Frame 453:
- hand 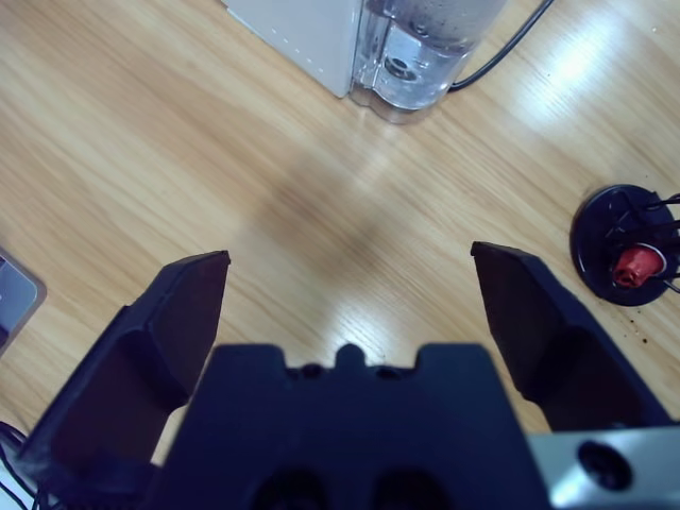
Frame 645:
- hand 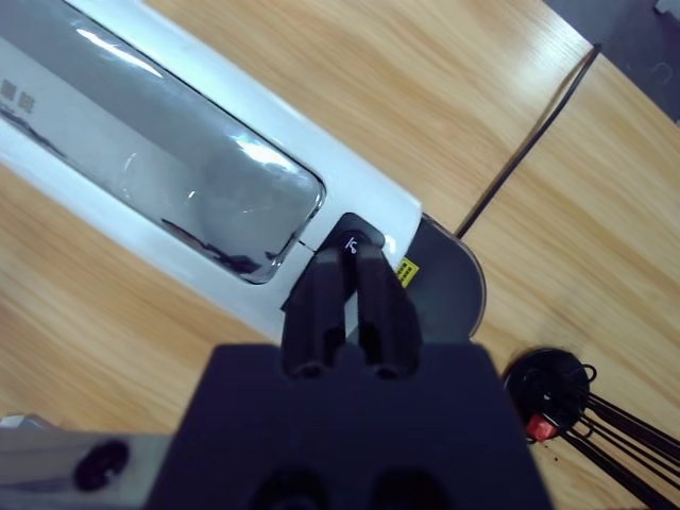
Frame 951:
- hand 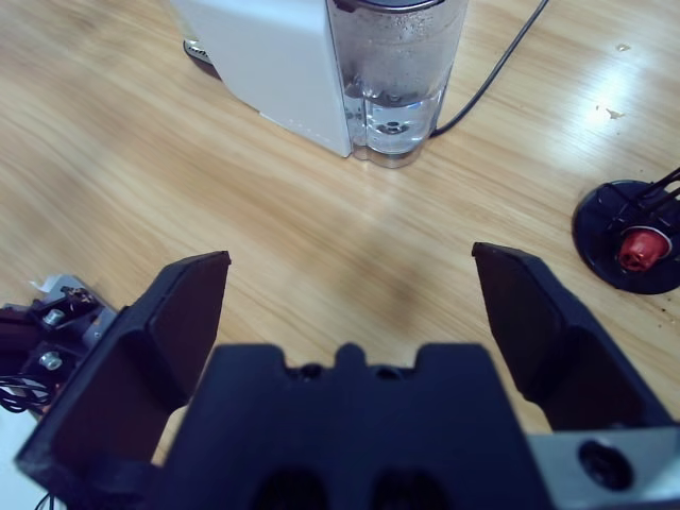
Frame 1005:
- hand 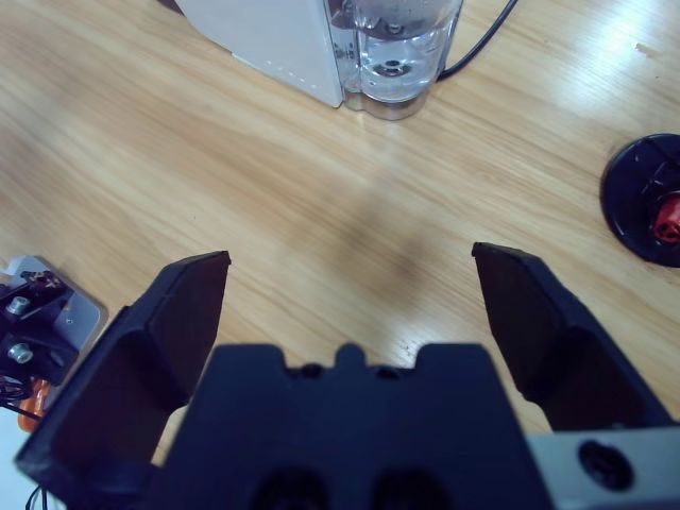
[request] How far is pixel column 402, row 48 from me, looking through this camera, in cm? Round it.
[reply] 21 centimetres.
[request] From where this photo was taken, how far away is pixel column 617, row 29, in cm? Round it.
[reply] 27 centimetres.
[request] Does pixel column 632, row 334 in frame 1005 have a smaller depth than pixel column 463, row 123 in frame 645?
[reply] Yes.
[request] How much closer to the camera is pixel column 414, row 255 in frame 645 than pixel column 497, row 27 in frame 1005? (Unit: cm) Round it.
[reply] 10 centimetres.
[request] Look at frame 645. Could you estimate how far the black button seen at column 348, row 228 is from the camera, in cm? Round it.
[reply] 12 centimetres.
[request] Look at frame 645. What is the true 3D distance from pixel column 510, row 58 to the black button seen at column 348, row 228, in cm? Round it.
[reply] 35 centimetres.
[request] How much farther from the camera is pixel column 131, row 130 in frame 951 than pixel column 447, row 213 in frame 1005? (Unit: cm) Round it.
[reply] 12 centimetres.
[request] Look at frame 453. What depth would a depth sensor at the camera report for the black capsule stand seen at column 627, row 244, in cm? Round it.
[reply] 26 centimetres.
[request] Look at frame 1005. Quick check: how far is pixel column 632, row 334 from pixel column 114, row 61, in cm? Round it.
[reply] 55 centimetres.
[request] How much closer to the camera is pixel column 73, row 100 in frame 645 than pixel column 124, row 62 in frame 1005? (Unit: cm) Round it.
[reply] 21 centimetres.
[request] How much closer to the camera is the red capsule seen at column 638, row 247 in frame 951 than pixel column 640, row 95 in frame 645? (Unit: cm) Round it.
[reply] 11 centimetres.
